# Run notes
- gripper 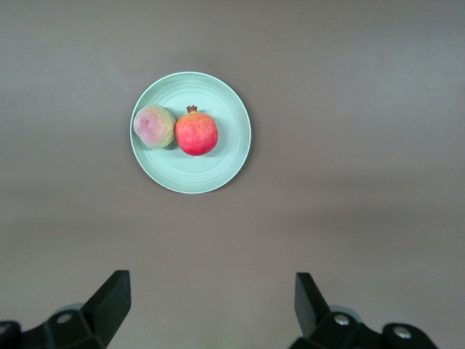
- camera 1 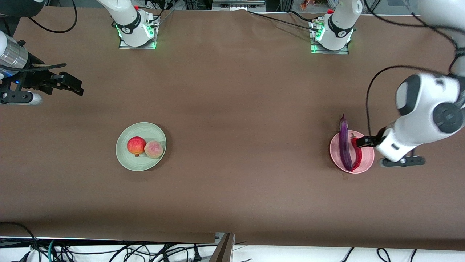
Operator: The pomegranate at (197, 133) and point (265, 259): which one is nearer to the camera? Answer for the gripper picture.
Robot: The pomegranate at (197, 133)
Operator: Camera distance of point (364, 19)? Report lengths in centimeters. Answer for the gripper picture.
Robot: About 50.3 cm
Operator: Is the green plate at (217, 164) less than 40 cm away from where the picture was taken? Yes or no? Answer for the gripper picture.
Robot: No
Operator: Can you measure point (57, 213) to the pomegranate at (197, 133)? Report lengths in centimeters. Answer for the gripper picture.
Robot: About 36.2 cm
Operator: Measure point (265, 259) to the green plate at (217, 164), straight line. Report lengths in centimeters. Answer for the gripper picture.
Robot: About 23.0 cm
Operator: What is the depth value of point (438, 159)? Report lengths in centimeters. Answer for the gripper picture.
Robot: About 55.1 cm
